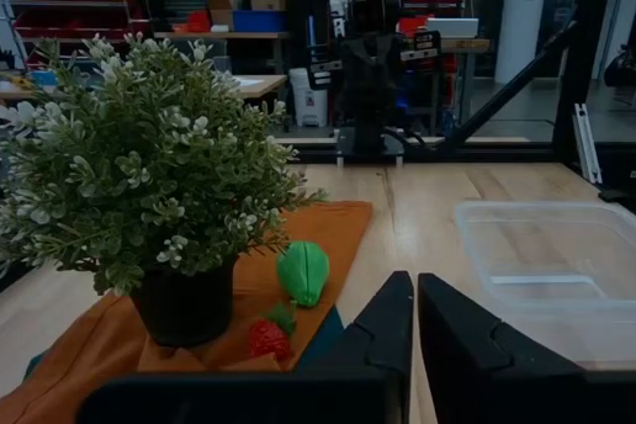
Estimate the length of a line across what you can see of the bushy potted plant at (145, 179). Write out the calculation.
Real size ≈ 15.1 cm
Opposite edges: (95, 289), (207, 47)
Apparent size = sqrt((207 - 95)^2 + (289 - 47)^2) = 267 px
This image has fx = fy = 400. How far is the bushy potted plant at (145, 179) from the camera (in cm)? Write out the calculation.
Distance = focal length * real size / apparent size = 400 * 15.1 / 267 = 22.6 cm
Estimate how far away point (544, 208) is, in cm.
55.7
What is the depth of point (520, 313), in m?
0.361
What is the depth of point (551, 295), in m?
0.385
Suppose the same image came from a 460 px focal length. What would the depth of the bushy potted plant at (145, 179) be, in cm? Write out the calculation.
Distance = focal length * real size / apparent size = 460 * 15.1 / 267 = 26.0 cm
